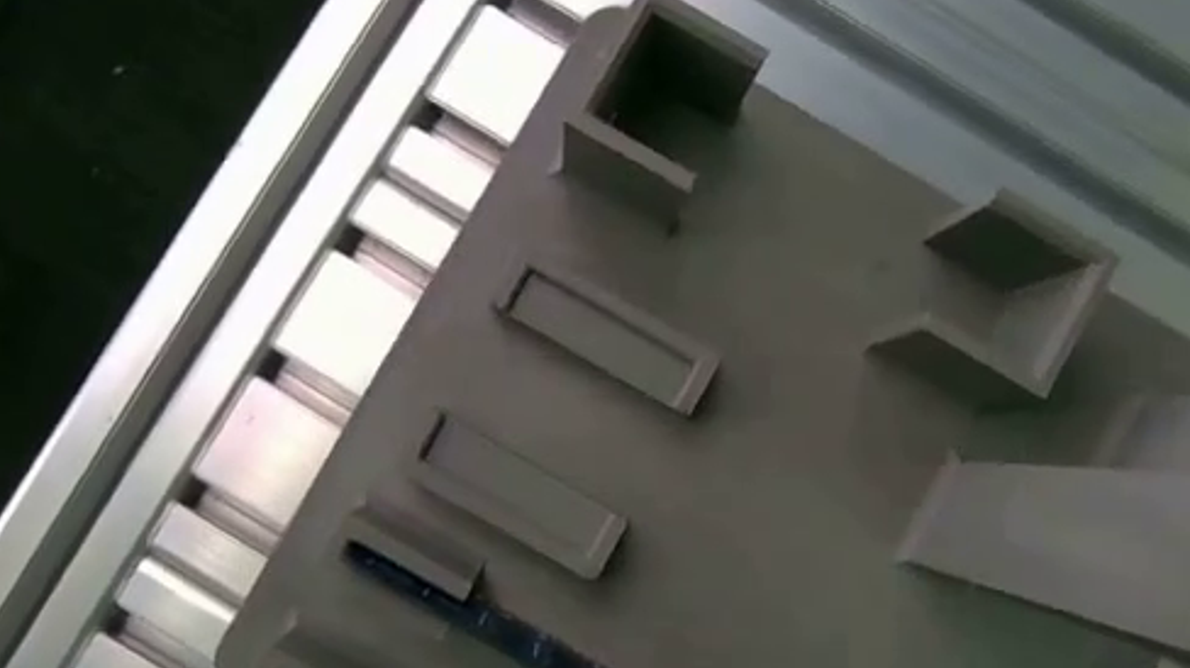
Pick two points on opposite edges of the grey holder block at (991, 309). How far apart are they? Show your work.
Physical size ≈ 4.6 cm
Endpoints: (950, 390), (1039, 217)
Size in the image = √((1039 - 950)² + (390 - 217)²) = 195 px
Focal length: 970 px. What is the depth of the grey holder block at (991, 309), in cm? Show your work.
Depth = focal length × physical size / size in the image = 970 × 4.6 / 195 = 22.9 cm
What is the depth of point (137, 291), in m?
1.061
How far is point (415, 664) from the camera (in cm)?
24.9
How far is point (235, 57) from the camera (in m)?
1.072
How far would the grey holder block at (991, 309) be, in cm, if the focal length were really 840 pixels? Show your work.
Depth = focal length × physical size / size in the image = 840 × 4.6 / 195 = 19.8 cm
